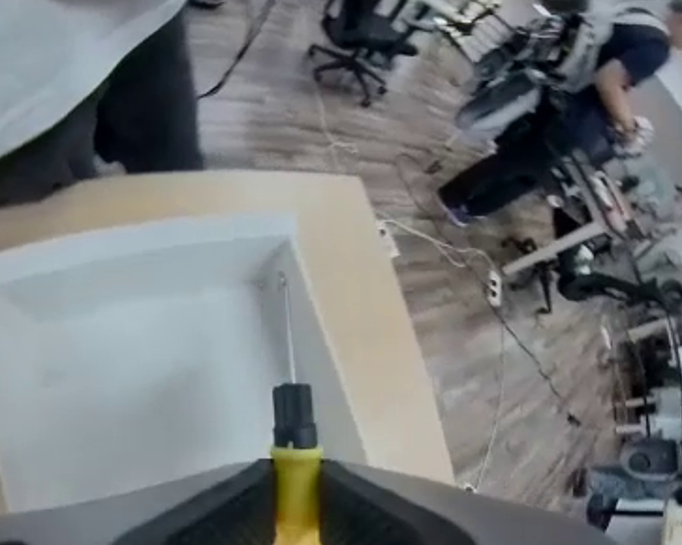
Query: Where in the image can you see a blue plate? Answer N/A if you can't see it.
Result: N/A
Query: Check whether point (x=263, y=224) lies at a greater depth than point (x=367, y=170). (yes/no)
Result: no
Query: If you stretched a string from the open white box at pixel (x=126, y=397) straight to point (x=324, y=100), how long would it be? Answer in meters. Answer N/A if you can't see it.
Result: 2.0
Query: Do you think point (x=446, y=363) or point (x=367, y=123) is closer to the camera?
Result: point (x=446, y=363)
